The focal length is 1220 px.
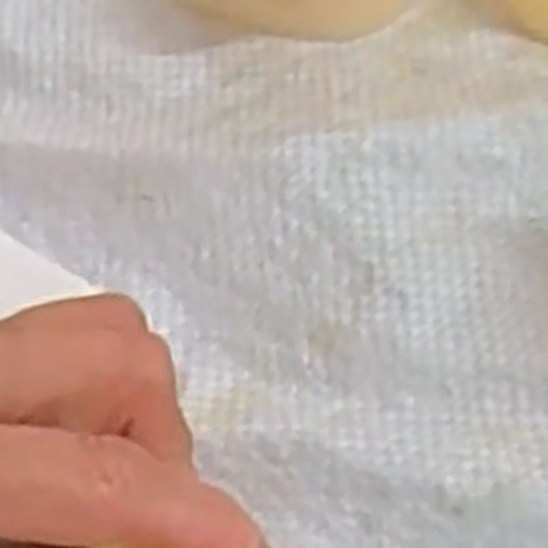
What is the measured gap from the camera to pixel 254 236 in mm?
278

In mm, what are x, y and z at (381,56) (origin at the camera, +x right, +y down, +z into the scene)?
(27, -54, 312)

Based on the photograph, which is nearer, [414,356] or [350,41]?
[414,356]

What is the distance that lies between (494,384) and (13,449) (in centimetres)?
10.7

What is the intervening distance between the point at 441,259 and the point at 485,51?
6.7 cm

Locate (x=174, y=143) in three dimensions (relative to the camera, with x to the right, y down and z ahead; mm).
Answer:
(-24, -31, 292)

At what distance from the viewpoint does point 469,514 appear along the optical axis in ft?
0.780

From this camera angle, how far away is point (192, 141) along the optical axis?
291 mm

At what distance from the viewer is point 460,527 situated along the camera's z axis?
0.237 m

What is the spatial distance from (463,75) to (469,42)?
0.039ft

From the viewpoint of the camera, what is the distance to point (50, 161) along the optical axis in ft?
0.951

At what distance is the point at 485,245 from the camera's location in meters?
0.276

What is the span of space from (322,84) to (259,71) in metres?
0.016

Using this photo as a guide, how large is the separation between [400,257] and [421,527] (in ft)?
0.208

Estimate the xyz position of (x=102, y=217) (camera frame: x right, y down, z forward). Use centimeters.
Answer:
(-3.9, -1.3, 28.4)

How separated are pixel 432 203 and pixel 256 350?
5.3 cm

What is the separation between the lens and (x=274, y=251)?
0.907ft

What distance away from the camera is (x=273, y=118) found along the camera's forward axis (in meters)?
0.295

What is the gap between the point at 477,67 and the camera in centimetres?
31.0

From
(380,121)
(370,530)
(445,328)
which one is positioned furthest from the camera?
(380,121)

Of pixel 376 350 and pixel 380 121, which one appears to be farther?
pixel 380 121

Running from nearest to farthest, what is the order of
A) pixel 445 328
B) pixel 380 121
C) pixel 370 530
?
pixel 370 530
pixel 445 328
pixel 380 121

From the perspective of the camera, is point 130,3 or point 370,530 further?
point 130,3
